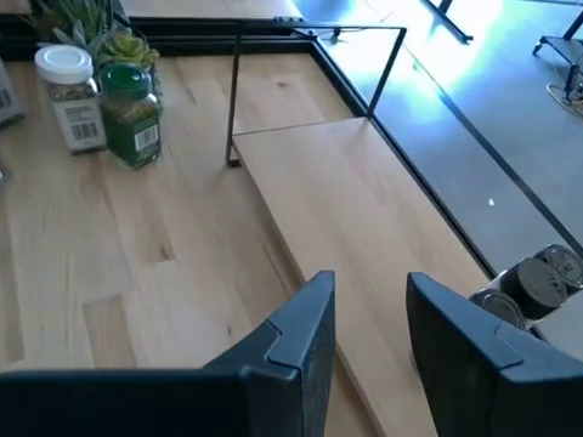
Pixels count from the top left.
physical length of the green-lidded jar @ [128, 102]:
111 millimeters
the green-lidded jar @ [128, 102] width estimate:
53 millimeters
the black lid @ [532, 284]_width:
41 millimeters
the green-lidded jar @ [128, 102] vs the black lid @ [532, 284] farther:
the green-lidded jar
